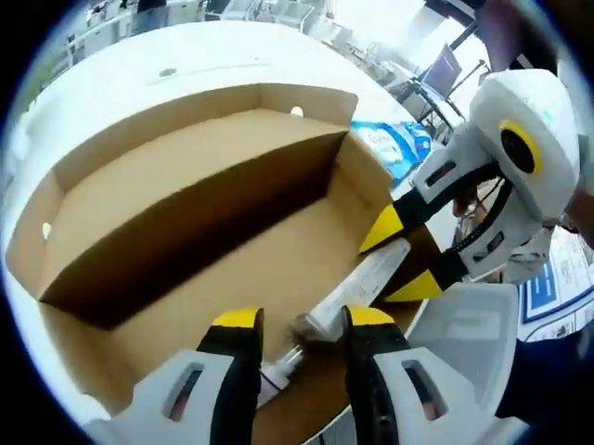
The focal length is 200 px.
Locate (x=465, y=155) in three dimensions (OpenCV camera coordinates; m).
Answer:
(0.104, -0.042, 0.089)

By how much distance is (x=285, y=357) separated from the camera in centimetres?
13.2

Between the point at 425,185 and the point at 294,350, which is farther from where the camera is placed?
the point at 294,350

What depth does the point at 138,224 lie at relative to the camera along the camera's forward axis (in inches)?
3.08

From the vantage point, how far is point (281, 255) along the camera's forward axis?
0.187 metres

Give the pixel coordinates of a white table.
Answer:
[186,56]

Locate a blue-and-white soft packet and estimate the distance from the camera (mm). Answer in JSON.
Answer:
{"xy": [399, 143], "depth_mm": 329}

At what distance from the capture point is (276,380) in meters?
0.112

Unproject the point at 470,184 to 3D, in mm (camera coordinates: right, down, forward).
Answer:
(112, -24, 95)

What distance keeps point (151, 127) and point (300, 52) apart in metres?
0.555

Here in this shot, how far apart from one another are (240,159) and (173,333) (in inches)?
5.98

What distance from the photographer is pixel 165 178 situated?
0.094 meters

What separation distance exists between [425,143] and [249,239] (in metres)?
0.419

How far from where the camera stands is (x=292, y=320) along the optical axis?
16.5 centimetres

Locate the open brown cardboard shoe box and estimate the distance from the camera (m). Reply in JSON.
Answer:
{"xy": [186, 232], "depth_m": 0.118}

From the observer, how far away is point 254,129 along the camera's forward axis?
15.7 cm

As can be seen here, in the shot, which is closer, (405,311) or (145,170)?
(145,170)

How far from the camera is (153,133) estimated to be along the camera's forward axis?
0.157 m

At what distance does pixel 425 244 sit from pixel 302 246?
0.406ft
